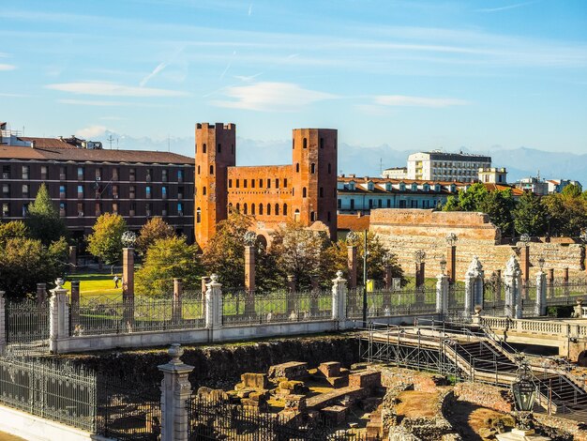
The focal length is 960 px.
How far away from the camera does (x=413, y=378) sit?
109 feet

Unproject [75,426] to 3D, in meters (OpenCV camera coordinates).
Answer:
(-5.12, 4.84, 22.52)

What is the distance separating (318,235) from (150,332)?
3010cm

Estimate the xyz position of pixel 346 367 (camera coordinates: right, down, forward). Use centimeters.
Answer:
(206, 571, 3725)

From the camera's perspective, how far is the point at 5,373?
25.4 metres

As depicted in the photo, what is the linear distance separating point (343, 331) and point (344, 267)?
16624 mm

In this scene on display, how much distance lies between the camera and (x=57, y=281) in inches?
1194

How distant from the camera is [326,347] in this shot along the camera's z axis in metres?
37.2

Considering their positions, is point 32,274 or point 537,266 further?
point 537,266

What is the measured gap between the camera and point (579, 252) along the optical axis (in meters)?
73.6

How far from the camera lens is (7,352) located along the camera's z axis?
29.8 meters

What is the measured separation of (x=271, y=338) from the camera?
36938 millimetres

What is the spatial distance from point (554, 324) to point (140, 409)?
23.6 metres

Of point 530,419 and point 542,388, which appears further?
point 542,388

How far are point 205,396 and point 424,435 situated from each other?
23.4 ft

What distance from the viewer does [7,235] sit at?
6631 centimetres

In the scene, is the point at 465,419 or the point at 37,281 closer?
the point at 465,419

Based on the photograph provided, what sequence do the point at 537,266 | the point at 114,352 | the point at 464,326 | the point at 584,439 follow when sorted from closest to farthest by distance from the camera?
the point at 584,439, the point at 114,352, the point at 464,326, the point at 537,266

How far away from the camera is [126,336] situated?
32.8m

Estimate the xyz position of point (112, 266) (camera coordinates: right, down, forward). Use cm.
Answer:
(-1471, 378, 7806)

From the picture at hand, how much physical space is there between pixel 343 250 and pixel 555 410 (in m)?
28.5

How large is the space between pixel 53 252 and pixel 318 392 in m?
29.4

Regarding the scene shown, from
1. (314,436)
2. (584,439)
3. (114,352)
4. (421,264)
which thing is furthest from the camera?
(421,264)
